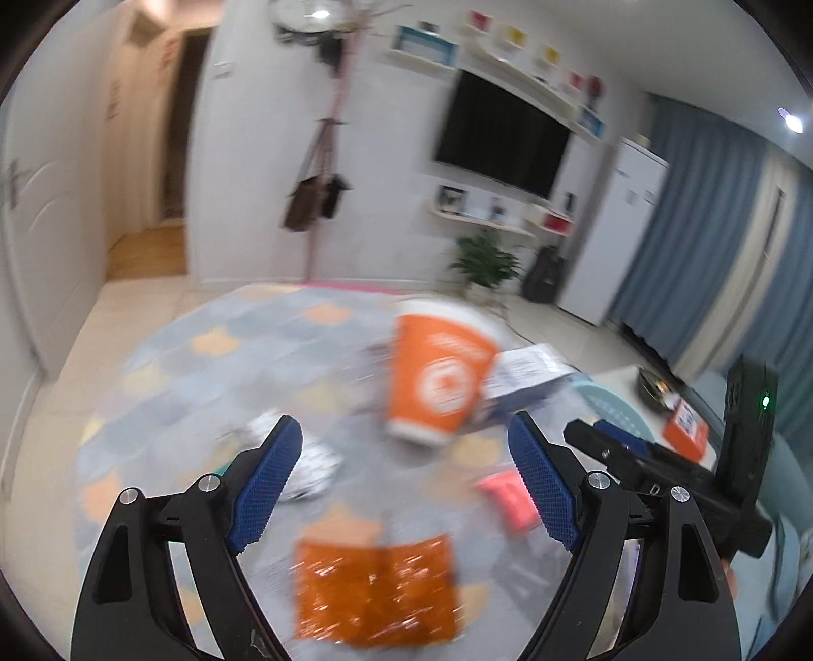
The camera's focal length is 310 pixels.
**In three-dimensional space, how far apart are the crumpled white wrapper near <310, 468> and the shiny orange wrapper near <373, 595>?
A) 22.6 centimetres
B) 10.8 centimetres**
B)

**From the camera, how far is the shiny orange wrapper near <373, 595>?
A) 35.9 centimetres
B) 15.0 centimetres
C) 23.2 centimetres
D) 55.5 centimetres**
B)

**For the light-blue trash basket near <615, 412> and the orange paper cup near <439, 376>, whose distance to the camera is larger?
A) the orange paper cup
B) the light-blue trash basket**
B)

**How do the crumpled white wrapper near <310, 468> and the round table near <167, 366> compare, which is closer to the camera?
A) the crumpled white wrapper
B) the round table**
A)

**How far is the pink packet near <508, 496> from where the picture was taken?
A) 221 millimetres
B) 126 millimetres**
A)

